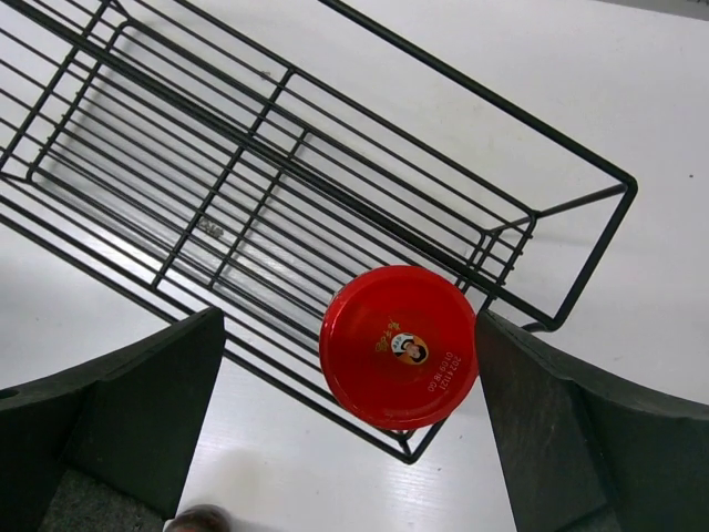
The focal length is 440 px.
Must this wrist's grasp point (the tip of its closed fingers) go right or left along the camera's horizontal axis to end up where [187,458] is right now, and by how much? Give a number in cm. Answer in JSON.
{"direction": "left", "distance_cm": 4.4}

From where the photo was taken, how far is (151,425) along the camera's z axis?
3.94 inches

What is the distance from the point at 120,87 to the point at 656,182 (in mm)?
571

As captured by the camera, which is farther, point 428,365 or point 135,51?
point 135,51

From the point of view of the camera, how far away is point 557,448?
8.4 cm

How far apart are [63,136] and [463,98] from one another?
417 mm

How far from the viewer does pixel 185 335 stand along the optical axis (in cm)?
11.9

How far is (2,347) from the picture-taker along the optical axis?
0.43 meters

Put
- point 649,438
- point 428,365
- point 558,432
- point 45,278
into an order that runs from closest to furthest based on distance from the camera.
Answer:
1. point 649,438
2. point 558,432
3. point 428,365
4. point 45,278

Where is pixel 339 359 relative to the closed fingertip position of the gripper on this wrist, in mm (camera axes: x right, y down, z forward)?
(-4, 19, 22)

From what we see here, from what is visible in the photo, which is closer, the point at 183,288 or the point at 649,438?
the point at 649,438

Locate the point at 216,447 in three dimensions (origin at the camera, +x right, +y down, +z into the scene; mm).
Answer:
(-150, 187, 438)

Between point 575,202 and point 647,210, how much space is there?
0.26 m

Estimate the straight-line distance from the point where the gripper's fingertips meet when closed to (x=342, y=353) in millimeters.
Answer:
27

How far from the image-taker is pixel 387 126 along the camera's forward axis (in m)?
0.45

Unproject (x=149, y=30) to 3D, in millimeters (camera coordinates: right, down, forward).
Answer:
(-223, -240, 444)

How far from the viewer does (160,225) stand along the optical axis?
44.2cm

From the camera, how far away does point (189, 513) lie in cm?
42.0

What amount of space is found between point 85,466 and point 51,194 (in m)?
0.46

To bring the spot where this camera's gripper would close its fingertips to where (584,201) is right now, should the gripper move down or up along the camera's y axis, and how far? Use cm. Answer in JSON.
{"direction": "up", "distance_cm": 5.5}

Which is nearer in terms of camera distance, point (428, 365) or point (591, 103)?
point (428, 365)

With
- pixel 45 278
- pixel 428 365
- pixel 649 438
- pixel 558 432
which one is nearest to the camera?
pixel 649 438

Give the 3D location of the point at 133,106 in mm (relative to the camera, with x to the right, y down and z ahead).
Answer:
(-238, -161, 445)

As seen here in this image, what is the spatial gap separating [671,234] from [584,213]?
0.10m

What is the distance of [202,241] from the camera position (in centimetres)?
44.1

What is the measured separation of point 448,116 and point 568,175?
143mm

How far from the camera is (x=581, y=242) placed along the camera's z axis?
0.46m
